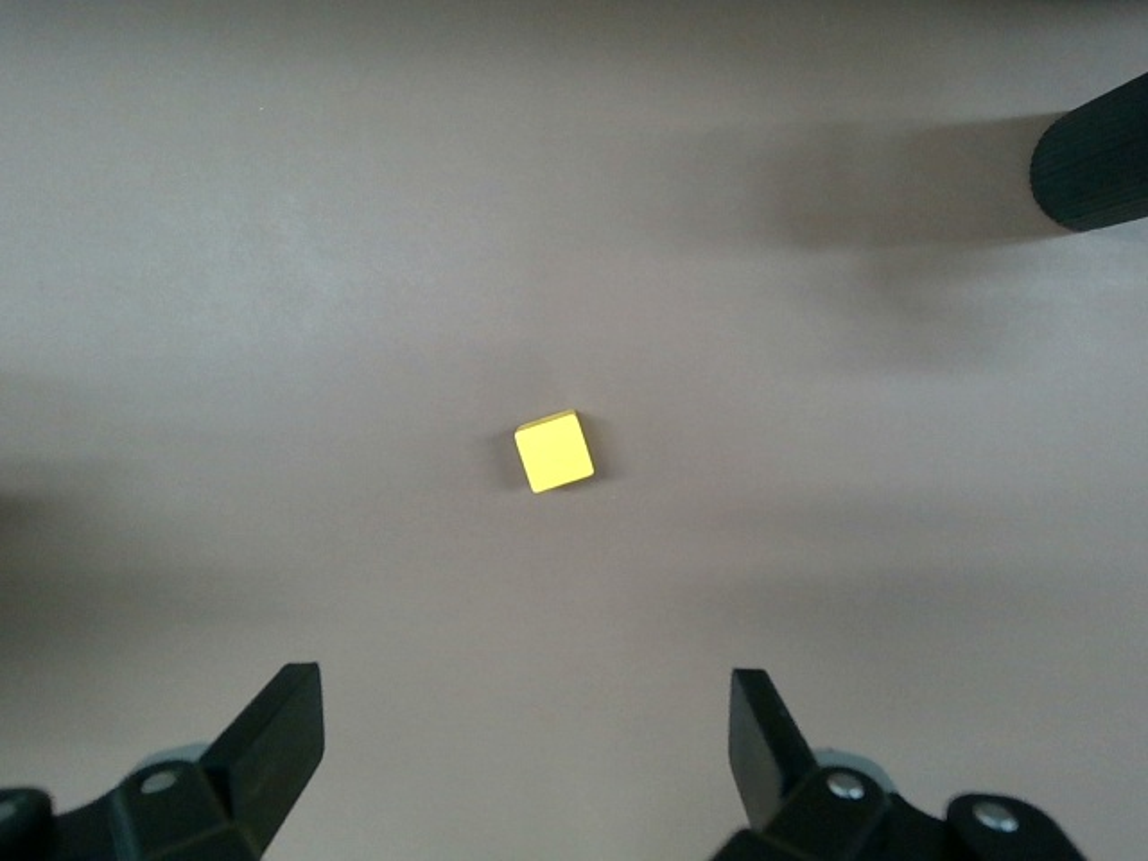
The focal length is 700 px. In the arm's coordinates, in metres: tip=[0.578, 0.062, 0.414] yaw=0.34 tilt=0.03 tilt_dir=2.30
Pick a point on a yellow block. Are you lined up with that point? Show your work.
Yellow block: pixel (551, 443)
Going straight down, the gripper lands at: (566, 471)
Gap right in the picture ≈ -0.011 m
Gap up in the picture ≈ 0.021 m
Picture right, in the arm's axes = (cos(yaw), sin(yaw)) = (cos(0.34), sin(0.34)) = (0.943, 0.333)
Picture up, in the arm's axes = (-sin(yaw), cos(yaw)) = (-0.333, 0.943)
Move = gap right × picture right + gap up × picture up = -0.011 × (0.943, 0.333) + 0.021 × (-0.333, 0.943) = (-0.017, 0.016) m
New position = tip + move = (0.578, 0.062) + (-0.017, 0.016) = (0.561, 0.078) m
Distance to move = √((-0.017)² + 0.016²) = 0.023 m
Lined up (within 0.02 m)? 0.023 ≥ 0.02, so no
